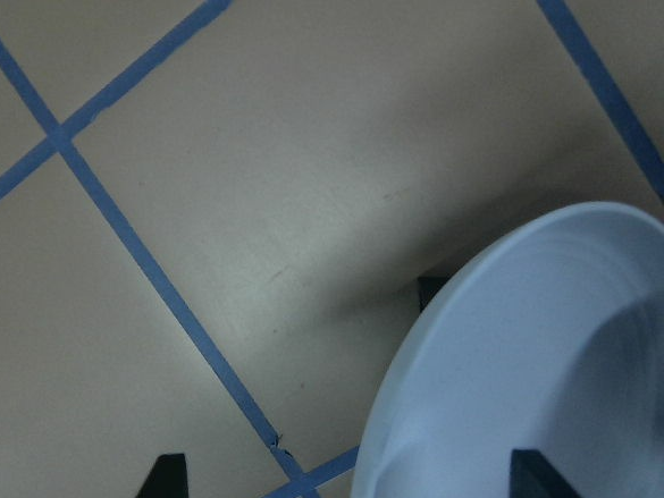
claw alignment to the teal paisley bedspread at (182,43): teal paisley bedspread not found
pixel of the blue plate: (528,376)
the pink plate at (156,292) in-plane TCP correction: not in the image
